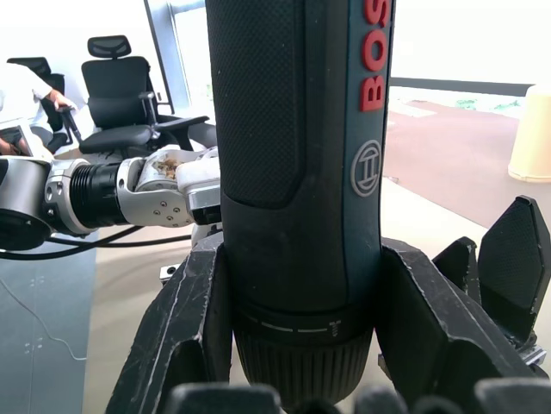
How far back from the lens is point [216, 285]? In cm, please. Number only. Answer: 7.0
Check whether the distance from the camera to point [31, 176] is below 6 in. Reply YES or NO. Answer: NO
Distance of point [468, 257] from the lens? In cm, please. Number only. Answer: 14.5
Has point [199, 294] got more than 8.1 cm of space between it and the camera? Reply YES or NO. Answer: NO
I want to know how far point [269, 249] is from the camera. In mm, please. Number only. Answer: 70
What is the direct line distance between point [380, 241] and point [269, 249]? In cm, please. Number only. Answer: 2.7
